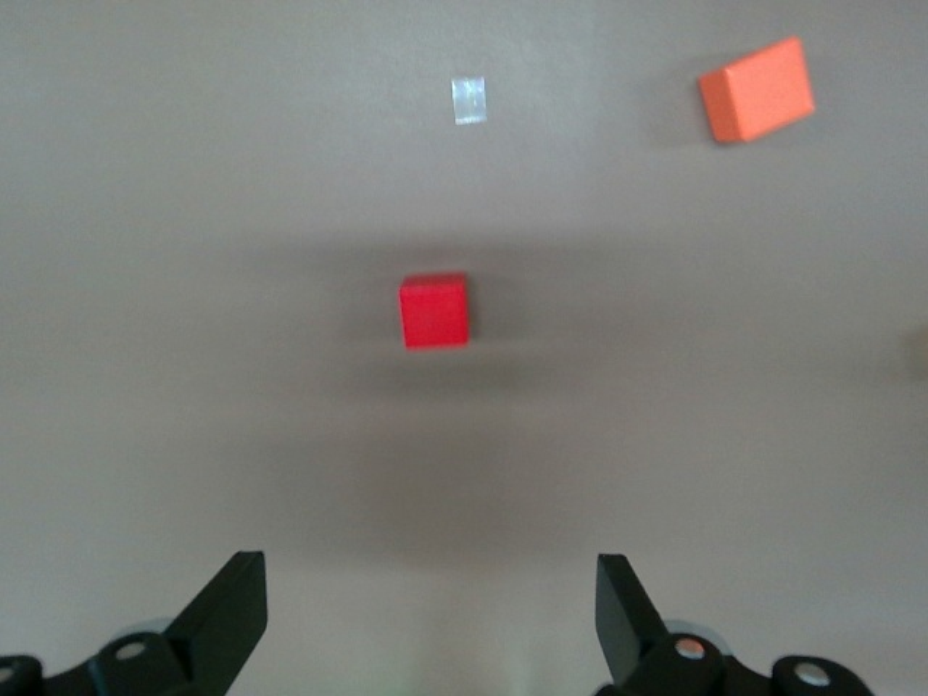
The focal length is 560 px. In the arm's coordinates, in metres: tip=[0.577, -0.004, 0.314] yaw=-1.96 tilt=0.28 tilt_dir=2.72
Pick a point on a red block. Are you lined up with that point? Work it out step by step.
Red block: at (432, 300)
Going straight down, the gripper lands at: (457, 305)
Error right in the image ≈ -0.019 m
Error up in the image ≈ 0.004 m
Image right, in the arm's axes = (cos(yaw), sin(yaw)) = (cos(-1.96), sin(-1.96)) = (-0.379, -0.925)
Image up, in the arm's axes = (-sin(yaw), cos(yaw)) = (0.925, -0.379)
Move = error right × image right + error up × image up = -0.019 × (-0.379, -0.925) + 0.004 × (0.925, -0.379) = (0.011, 0.016) m
Goal = tip + move = (0.577, -0.004) + (0.011, 0.016) = (0.588, 0.012) m
Length of the move = √(0.011² + 0.016²) = 0.019 m
Lined up (within 0.02 m)? 0.019 < 0.02, so yes
